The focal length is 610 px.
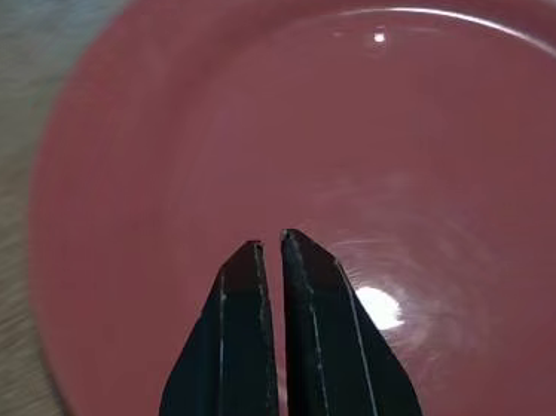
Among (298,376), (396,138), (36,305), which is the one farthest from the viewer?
(396,138)

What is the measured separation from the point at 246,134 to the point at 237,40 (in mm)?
35

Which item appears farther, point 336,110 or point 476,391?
point 336,110

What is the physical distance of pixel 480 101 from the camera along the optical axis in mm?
191

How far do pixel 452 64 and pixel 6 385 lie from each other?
161mm

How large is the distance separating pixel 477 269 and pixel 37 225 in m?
0.113

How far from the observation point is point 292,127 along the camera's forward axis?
18.5 centimetres

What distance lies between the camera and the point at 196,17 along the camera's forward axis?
0.632 feet

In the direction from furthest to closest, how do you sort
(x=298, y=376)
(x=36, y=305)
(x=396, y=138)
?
(x=396, y=138) > (x=36, y=305) > (x=298, y=376)

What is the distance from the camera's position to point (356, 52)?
201mm

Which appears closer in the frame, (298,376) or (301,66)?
(298,376)

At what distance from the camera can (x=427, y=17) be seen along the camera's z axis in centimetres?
20.9

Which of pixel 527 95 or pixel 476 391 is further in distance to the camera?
pixel 527 95

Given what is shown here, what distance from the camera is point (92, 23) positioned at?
20.9 centimetres

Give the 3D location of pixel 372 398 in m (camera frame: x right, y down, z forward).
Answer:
(0.011, 0.022, 0.071)

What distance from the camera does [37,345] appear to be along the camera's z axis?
152 mm

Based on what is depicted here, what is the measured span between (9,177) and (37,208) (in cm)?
2.9

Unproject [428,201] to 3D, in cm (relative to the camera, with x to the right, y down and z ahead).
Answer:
(4.1, -0.2, 17.2)

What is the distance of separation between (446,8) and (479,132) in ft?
0.168

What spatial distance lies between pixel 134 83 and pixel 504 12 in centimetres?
12.3

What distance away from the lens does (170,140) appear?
0.584ft

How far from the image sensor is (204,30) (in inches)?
7.58

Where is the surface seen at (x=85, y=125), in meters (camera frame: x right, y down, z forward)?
(-0.055, -0.023, 0.169)
